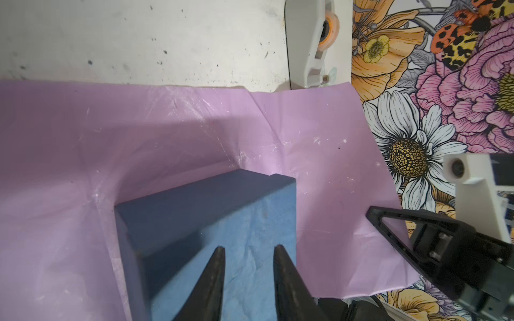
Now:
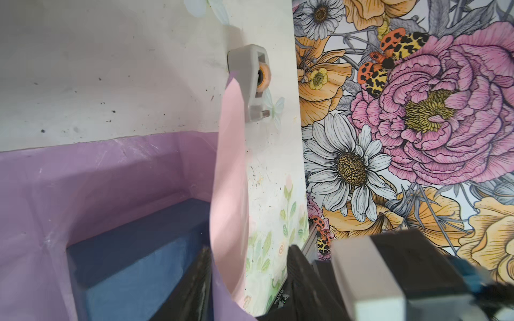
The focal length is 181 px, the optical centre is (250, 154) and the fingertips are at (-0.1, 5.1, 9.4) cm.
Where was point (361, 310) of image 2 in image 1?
out of view
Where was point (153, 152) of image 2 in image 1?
[204, 108]
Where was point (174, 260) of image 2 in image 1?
[235, 236]
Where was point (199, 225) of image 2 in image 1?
[264, 195]
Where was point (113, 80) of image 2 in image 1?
[165, 13]
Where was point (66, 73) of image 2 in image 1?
out of view
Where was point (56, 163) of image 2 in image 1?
[104, 105]
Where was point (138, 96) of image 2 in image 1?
[191, 38]
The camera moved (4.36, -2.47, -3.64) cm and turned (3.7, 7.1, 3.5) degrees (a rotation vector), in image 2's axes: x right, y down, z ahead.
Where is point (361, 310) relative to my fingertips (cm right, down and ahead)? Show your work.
In image 1: out of view, so can't triangulate
Estimated depth ≈ 7.8 cm
Right of the camera ≈ 4.8 cm
Down from the camera ≈ 6.3 cm
From the fingertips = (right, down, depth) - fingertips = (4.8, 6.3, 7.8) - (-0.1, 5.1, 9.4) = (4.9, 1.2, -1.6) cm
Between the fingers? maybe
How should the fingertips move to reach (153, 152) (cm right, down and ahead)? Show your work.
In image 1: (204, 108)
Lens distortion: small, but non-square pixels can throw off triangulation
Estimated depth ≈ 20.9 cm
Right of the camera = (x - centre x) × depth / focal length = (153 - 250) × 20.9 / 181 = -11.2 cm
Down from the camera = (y - centre y) × depth / focal length = (152 - 154) × 20.9 / 181 = -0.2 cm
From the fingertips = (right, down, depth) - fingertips = (-11.2, -0.2, 20.9) - (-0.1, 5.1, 9.4) = (-11.1, -5.3, 11.5) cm
Between the fingers? no
